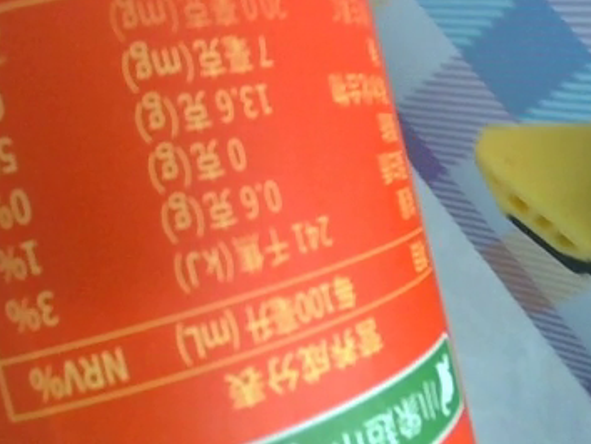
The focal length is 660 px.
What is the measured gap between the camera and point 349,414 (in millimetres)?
54

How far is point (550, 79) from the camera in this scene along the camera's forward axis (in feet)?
2.107

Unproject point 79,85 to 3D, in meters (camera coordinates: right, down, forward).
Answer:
(-0.016, -0.010, 0.047)

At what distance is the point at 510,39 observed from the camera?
65.0cm

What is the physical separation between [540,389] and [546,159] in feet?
1.265

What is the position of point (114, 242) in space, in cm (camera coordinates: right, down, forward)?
(-1.3, 0.2, 4.7)

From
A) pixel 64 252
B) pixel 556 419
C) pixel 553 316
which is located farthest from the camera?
pixel 553 316

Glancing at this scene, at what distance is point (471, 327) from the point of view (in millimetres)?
581

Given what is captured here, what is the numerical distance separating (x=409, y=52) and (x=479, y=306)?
10.77 inches

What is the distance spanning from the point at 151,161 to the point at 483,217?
0.702m

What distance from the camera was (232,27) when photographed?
5.3 cm

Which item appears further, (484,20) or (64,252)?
(484,20)

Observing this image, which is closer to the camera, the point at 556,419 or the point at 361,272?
the point at 361,272

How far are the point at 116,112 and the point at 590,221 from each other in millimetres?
252

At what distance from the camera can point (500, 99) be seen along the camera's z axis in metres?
0.672

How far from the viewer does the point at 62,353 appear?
4.6cm

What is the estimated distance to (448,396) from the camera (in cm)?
6.5

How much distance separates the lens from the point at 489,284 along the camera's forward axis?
635mm

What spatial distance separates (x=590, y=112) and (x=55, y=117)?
0.658 metres

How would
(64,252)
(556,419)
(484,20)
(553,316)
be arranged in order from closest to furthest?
(64,252) → (556,419) → (484,20) → (553,316)

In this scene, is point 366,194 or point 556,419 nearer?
point 366,194

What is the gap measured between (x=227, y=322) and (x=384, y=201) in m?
0.021

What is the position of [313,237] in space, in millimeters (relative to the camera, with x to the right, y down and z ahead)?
(1, 1, 55)
